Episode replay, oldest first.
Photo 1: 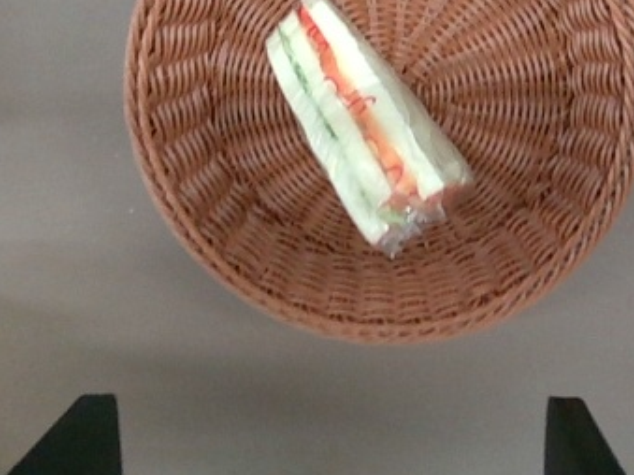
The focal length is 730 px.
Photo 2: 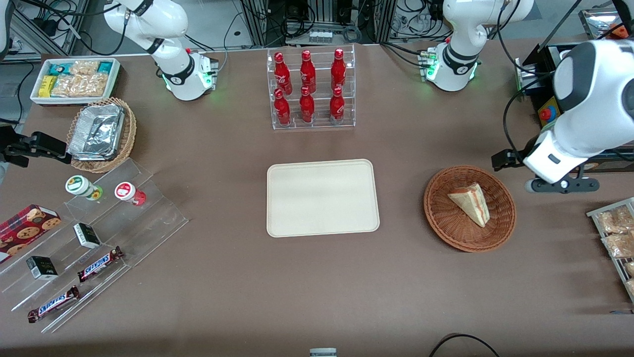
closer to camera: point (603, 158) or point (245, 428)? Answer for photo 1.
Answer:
point (603, 158)
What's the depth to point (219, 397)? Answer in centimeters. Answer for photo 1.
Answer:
54.9 centimetres
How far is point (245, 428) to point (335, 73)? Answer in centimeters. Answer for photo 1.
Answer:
29.6 centimetres
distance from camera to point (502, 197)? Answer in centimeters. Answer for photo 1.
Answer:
44.7 centimetres
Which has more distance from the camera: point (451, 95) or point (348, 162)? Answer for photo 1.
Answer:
point (451, 95)
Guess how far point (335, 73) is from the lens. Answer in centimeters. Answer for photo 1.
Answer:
37.3 centimetres
